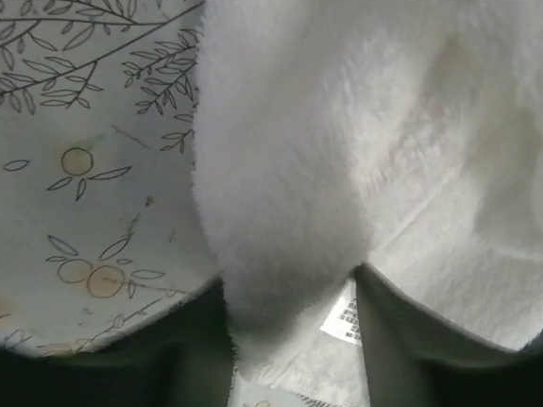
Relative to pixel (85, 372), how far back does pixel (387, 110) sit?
Approx. 6.6 cm.
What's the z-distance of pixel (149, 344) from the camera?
Approx. 7.5 cm.
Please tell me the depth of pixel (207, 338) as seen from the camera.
Approx. 8.3 cm.
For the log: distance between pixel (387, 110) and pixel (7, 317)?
Approx. 13.0 cm.
